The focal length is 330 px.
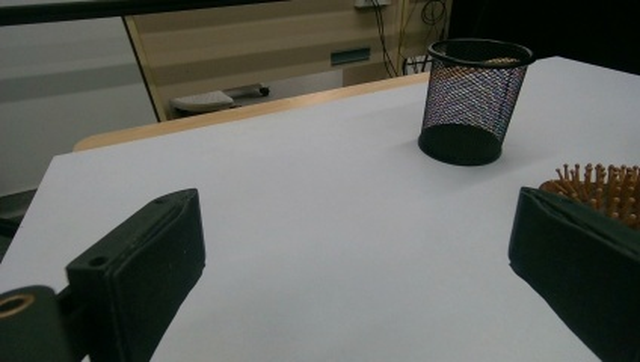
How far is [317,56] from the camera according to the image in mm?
1528

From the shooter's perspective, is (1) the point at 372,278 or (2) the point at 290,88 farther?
(2) the point at 290,88

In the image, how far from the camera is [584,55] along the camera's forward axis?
4.041 feet

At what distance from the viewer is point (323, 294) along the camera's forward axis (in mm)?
201

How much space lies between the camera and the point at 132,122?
1.31m

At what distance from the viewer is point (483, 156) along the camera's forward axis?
31.2 centimetres

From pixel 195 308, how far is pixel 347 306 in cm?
9.2

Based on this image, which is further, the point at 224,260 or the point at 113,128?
the point at 113,128

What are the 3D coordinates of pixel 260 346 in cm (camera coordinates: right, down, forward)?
(-3.3, 8.9, 17.6)

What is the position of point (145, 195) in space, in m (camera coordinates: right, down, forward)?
(-0.158, 0.013, 0.295)

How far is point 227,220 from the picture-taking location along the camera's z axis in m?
0.26

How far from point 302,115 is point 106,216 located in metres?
0.25

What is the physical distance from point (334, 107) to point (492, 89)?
0.22 metres

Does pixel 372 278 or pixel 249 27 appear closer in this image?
pixel 372 278

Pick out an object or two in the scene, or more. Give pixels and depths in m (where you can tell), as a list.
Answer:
- hairbrush (600, 184): 0.231 m
- mesh cup (474, 98)

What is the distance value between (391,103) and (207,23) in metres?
1.10

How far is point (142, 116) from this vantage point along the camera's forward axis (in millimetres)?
1321

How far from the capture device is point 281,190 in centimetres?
29.3
